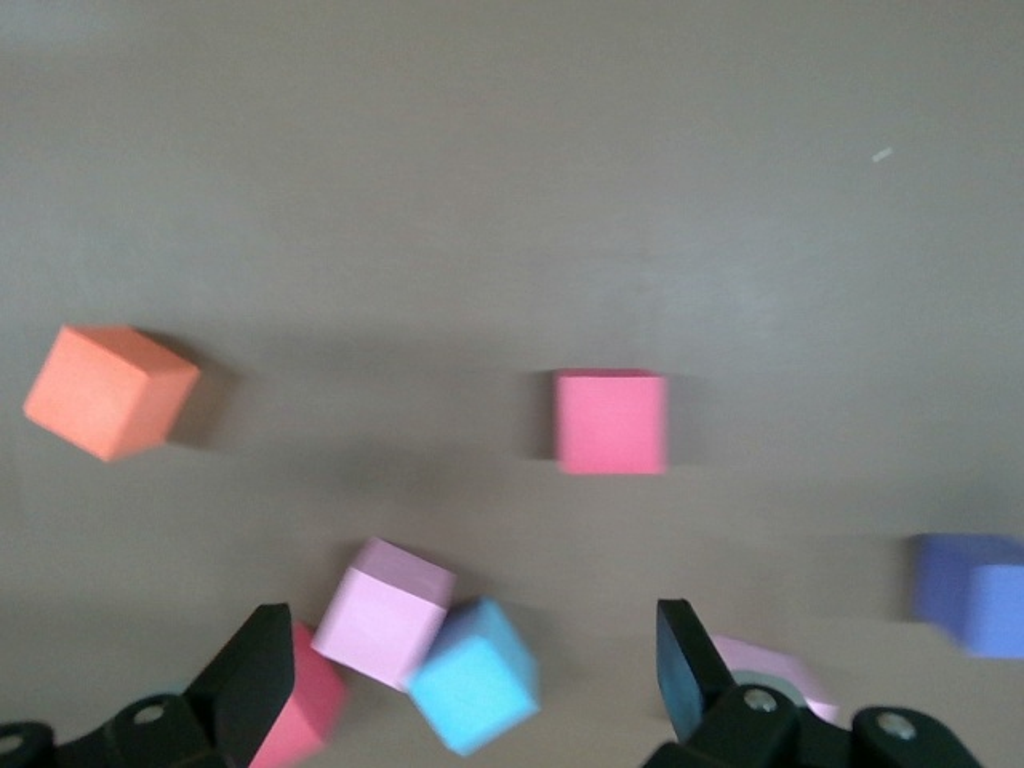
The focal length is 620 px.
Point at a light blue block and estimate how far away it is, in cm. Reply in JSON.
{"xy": [474, 687], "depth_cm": 39.3}
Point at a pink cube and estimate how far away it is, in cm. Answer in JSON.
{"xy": [389, 607], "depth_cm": 39.0}
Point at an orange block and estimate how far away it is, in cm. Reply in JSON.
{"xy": [112, 391], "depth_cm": 37.7}
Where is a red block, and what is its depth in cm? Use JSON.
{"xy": [304, 727], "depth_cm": 39.9}
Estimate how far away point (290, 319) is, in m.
0.432
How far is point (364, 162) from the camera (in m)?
0.420
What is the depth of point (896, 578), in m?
0.437
